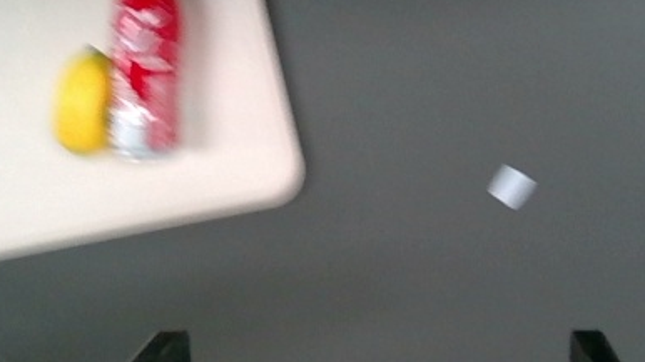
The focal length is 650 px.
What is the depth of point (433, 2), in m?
0.529
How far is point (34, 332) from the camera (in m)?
0.574
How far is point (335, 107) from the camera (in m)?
0.542
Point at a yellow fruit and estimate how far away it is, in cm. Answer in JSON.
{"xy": [81, 112], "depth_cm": 49.0}
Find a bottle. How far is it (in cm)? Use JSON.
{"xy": [144, 109], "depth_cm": 50.1}
